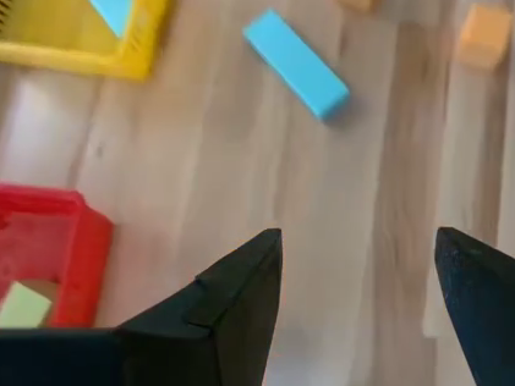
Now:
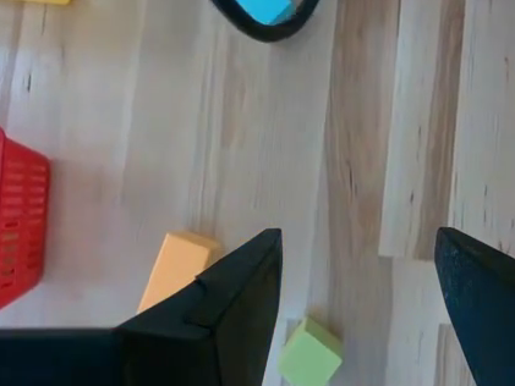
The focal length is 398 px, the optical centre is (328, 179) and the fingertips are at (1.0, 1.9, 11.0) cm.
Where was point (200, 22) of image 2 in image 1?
[261, 100]
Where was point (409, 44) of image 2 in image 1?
[455, 132]
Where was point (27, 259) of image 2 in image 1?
[83, 320]
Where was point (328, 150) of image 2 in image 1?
[377, 228]
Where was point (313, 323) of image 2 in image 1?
out of view
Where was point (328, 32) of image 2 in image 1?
[380, 116]
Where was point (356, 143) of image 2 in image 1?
[403, 222]
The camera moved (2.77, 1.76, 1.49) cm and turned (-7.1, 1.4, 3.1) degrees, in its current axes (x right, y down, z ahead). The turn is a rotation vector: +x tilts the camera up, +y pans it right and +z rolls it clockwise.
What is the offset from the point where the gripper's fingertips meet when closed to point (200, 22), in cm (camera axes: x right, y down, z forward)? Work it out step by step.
In image 1: (261, 100)
Lens distortion: small
With the camera's turn undone = (261, 100) rotated by (7.1, -1.4, -3.1) degrees = (243, 51)
Shift in x = 243 - 200 = 43 px
Pixels from centre = 243 - 328 = -85 px
Depth = (focal length * move right - pixels from centre * move ahead) / shift = (398 * 2.77 - (-85) * 1.49) / 43 = (1102.46 - (-126.65)) / 43 = 1229.11 / 43 = 28.6 cm
Right of the camera ~ -9.3 cm
Down from the camera ~ -11.4 cm
Offset = (right, down, depth) - fingertips = (-9.3, -11.4, 28.6) - (1.0, 1.9, 11.0) = (-10.3, -13.3, 17.6) cm
If I closed now, would that point be between the fingertips? no
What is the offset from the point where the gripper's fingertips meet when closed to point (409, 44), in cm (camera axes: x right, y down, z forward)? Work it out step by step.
In image 1: (455, 132)
Lens distortion: small
With the camera's turn undone = (455, 132) rotated by (7.1, -1.4, -3.1) degrees = (443, 75)
Shift in x = 443 - 409 = 34 px
Pixels from centre = 443 - 328 = 115 px
Depth = (focal length * move right - pixels from centre * move ahead) / shift = (398 * 2.77 - 115 * 1.49) / 34 = (1102.46 - 171.35) / 34 = 931.11 / 34 = 27.4 cm
Right of the camera = (x - centre x) * depth / focal length = (409 - 328) * 27.4 / 398 = 5.6 cm
Down from the camera = (y - centre y) * depth / focal length = (44 - 179) * 27.4 / 398 = -9.3 cm
Offset = (right, down, depth) - fingertips = (5.6, -9.3, 27.4) - (1.0, 1.9, 11.0) = (4.6, -11.2, 16.4) cm
If I closed now, would that point be between the fingertips? no
